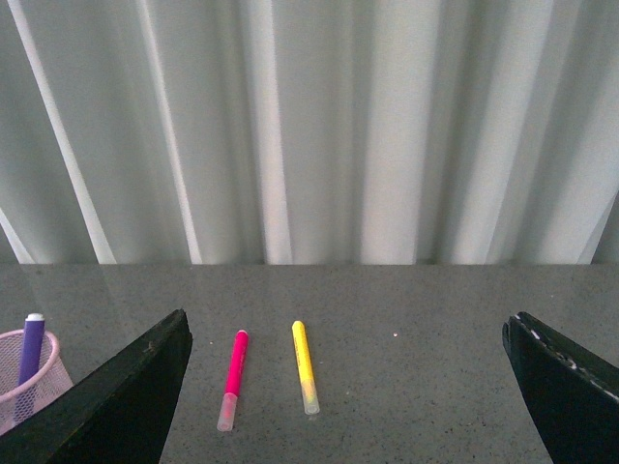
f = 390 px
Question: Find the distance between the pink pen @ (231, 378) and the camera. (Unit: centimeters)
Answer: 43.2 cm

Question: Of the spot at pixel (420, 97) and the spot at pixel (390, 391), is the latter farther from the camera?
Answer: No

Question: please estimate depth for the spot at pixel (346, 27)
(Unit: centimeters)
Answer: 50.6 cm

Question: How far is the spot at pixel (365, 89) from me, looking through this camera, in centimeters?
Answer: 53.8 cm

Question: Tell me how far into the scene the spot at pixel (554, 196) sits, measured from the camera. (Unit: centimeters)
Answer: 61.3 cm

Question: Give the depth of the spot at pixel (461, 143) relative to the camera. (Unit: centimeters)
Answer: 58.1 cm

